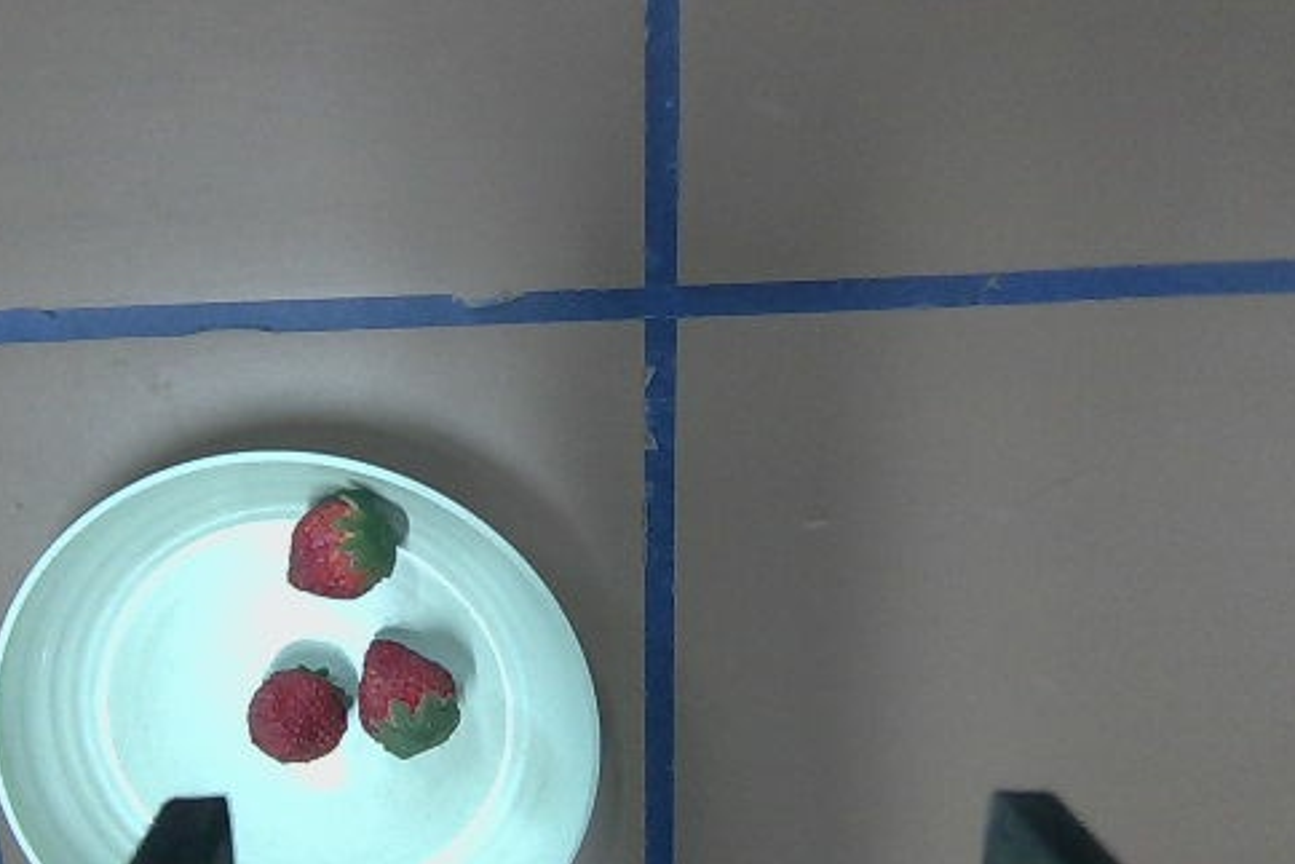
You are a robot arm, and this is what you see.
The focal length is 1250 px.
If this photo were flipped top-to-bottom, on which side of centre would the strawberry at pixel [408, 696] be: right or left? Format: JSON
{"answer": "left"}

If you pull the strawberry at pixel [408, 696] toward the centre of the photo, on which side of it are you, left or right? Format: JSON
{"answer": "right"}

